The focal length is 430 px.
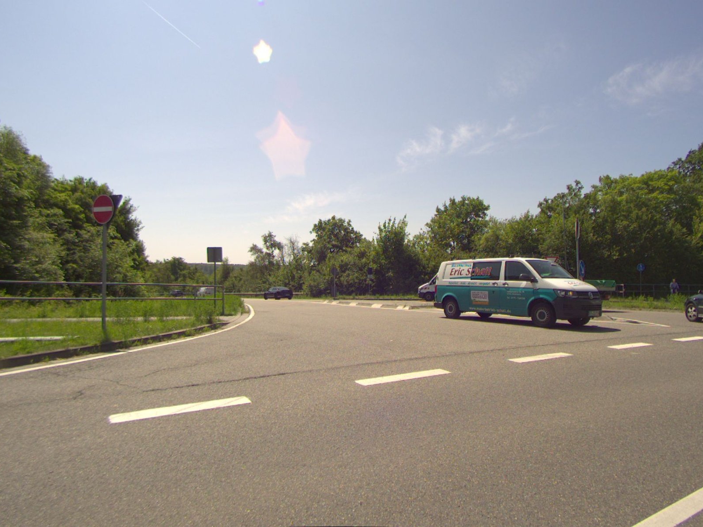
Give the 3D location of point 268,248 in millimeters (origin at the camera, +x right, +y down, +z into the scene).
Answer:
(-13693, -2325, 71041)

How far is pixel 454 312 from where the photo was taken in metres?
15.2

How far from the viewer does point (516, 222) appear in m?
37.7

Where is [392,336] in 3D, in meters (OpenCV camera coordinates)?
(0.88, 1.51, 9.32)

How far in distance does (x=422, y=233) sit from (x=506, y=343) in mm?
35924

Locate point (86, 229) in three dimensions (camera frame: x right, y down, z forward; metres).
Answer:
(-18.37, -2.22, 29.55)

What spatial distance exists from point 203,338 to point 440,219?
1505 inches

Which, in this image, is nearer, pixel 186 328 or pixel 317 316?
pixel 186 328

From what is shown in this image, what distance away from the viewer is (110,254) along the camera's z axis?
98.5ft

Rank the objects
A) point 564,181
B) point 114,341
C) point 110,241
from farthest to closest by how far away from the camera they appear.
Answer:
point 564,181, point 110,241, point 114,341

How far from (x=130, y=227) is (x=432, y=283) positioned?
3503cm

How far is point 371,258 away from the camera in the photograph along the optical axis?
43.4 m

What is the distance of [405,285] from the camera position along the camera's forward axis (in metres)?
40.6

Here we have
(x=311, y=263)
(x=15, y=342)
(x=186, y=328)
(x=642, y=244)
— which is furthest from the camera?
(x=311, y=263)

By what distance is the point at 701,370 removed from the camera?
257 inches

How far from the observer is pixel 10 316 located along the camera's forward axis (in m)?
10.8

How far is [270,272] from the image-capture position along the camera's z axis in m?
62.5

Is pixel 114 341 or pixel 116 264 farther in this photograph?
pixel 116 264

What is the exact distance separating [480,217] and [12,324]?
3933cm

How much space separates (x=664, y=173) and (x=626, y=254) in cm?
1057

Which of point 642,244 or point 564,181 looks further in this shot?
point 564,181

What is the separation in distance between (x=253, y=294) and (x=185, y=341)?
55.8m

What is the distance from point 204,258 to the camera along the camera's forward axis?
57.0ft
